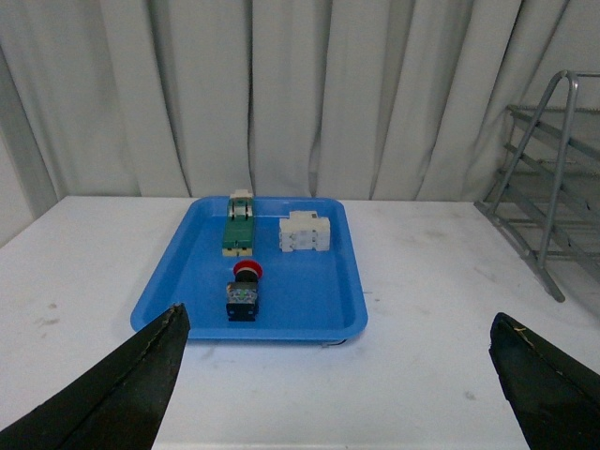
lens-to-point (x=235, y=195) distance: 63.4 centimetres
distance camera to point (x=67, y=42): 58.4 centimetres
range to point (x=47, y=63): 59.8 centimetres
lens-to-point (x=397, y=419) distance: 34.9 centimetres
